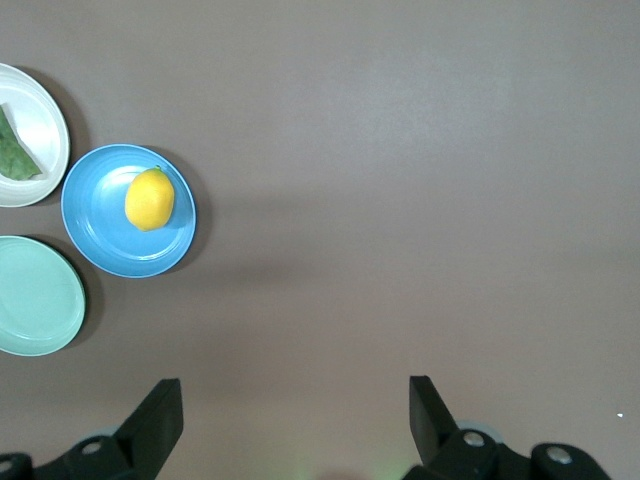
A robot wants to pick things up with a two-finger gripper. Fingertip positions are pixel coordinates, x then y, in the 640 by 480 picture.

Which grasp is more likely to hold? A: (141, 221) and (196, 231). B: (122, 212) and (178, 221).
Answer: B

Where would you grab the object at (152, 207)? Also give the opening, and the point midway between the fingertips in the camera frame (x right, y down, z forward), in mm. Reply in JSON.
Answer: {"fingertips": [[124, 188], [179, 213]], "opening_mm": 84, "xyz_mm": [-243, -58, 551]}

